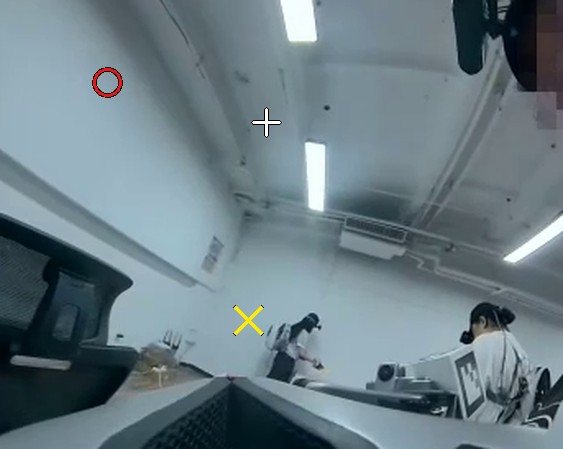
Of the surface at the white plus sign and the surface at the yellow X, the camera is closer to the surface at the white plus sign.
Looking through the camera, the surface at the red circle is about 1.5 m away.
